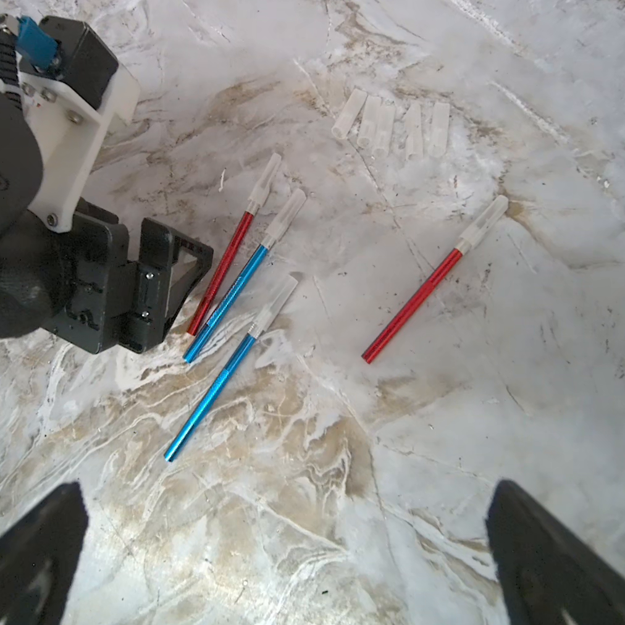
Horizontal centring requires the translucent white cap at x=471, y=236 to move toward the left.
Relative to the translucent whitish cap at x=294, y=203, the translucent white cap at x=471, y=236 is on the right in the image.
